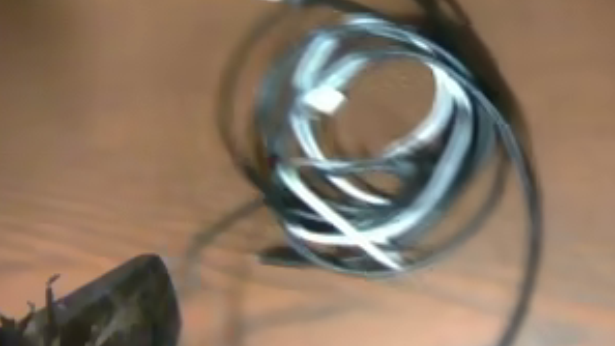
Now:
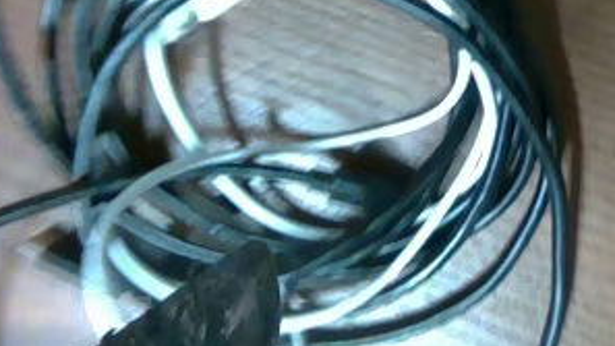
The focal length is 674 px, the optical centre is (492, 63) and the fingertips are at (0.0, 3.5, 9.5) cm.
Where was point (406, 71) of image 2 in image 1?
[422, 104]
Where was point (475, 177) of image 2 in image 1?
[466, 142]
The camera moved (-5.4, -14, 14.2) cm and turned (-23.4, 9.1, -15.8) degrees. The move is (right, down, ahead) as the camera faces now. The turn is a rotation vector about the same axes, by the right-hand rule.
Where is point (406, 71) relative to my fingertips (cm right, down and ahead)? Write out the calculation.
In image 1: (422, 104)
Lens distortion: small
Corrected for the turn = (422, 104) rotated by (23.4, -9.1, 15.8) degrees = (333, -221)
Shift in y = -221 − 71 = -292 px
Pixels from centre = -221 − 63 = -284 px
Depth = (focal length × move down − pixels from centre × move ahead) ÷ shift = (674 × (-14) − (-284) × 14.2) ÷ (-292) = (-9436 − (-4032.8)) ÷ (-292) = -5403.2 ÷ (-292) = 18.5 cm
Right of the camera = (x − centre x) × depth ÷ focal length = (406 − 492) × 18.5 ÷ 674 = -2.4 cm
Down from the camera = (y − centre y) × depth ÷ focal length = (71 − 63) × 18.5 ÷ 674 = 0.2 cm
From the fingertips = (right, down, depth) − fingertips = (-2.4, 0.2, 18.5) − (0.0, 3.5, 9.5) = (-2.4, -3.3, 9.0) cm
If I closed now, would that point be between the fingertips? no
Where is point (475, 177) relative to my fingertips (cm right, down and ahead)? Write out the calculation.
In image 1: (466, 142)
Lens distortion: small
Corrected for the turn = (466, 142) rotated by (23.4, -9.1, 15.8) degrees = (372, -164)
Shift in y = -164 − 177 = -341 px
Pixels from centre = -164 − 63 = -227 px
Depth = (focal length × move down − pixels from centre × move ahead) ÷ shift = (674 × (-14) − (-227) × 14.2) ÷ (-341) = (-9436 − (-3223.4)) ÷ (-341) = -6212.6 ÷ (-341) = 18.2 cm
Right of the camera = (x − centre x) × depth ÷ focal length = (475 − 492) × 18.2 ÷ 674 = -0.5 cm
Down from the camera = (y − centre y) × depth ÷ focal length = (177 − 63) × 18.2 ÷ 674 = 3.1 cm
From the fingertips = (right, down, depth) − fingertips = (-0.5, 3.1, 18.2) − (0.0, 3.5, 9.5) = (-0.5, -0.4, 8.7) cm
If I closed now, would that point be between the fingertips? no
